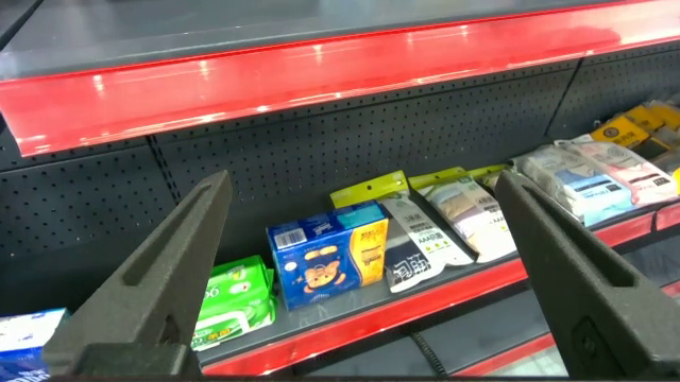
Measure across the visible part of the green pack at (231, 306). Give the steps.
Actual span ≈ 10.1 cm
Opposite edges: (218, 265), (241, 334)
Apparent span = sqrt((241 - 218)^2 + (334 - 265)^2) = 73 px
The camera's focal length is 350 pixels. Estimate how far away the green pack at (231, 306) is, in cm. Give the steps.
Distance = focal length * actual span / apparent span = 350 * 10.1 / 73 = 48.4 cm
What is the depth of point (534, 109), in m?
0.76
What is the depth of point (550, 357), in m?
0.94
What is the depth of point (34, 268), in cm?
56.5
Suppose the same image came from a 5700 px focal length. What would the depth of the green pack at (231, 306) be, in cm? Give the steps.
Distance = focal length * actual span / apparent span = 5700 * 10.1 / 73 = 788.6 cm
